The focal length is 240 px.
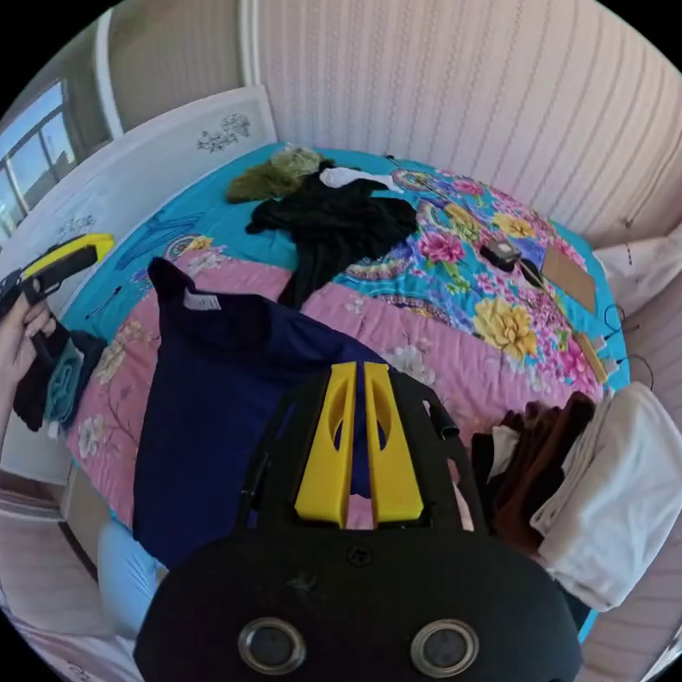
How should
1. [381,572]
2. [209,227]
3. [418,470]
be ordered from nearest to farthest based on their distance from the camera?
[381,572] → [418,470] → [209,227]

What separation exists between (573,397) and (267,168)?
4.207 ft

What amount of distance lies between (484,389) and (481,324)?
0.606ft

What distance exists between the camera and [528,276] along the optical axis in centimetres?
66.3

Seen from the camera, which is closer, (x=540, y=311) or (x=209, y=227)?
(x=540, y=311)

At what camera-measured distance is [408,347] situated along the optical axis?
1.753 feet

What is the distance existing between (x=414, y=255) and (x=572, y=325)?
590 mm

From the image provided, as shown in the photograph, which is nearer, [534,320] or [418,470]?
[418,470]

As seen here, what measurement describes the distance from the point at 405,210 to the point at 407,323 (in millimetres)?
446

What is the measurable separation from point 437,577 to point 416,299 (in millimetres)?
631

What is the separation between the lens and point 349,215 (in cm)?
71.0

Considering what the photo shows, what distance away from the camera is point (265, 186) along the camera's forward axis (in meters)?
0.889

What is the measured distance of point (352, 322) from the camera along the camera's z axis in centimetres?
57.3

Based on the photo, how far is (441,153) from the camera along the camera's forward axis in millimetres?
1019

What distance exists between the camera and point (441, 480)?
0.191 feet

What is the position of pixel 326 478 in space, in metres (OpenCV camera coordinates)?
(-0.005, 0.040, 0.063)

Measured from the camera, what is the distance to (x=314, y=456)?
70 millimetres

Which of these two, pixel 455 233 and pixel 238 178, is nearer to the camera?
pixel 455 233

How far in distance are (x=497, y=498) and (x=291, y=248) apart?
803mm

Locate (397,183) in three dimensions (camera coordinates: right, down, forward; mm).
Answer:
(239, -715, 946)

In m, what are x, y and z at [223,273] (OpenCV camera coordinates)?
(-0.354, -0.206, 0.675)

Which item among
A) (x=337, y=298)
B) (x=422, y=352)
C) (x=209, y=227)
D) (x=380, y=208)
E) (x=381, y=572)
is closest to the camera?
(x=381, y=572)

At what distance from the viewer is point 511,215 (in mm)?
857
